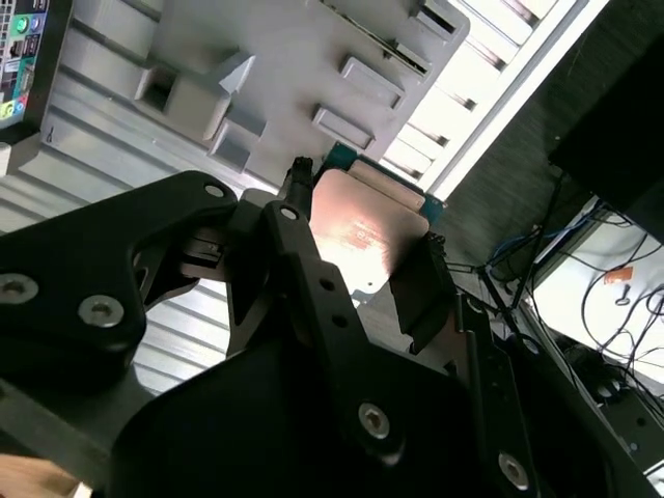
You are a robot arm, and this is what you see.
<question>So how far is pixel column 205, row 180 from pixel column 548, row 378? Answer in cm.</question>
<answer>Best guess: 9.9 centimeters.</answer>
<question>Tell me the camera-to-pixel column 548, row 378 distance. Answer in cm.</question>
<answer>Its depth is about 10.0 centimeters.</answer>
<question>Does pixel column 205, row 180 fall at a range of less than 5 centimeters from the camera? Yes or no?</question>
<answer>No</answer>
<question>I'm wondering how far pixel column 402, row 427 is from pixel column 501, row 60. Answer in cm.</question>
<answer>About 37.2 centimeters, straight-line.</answer>
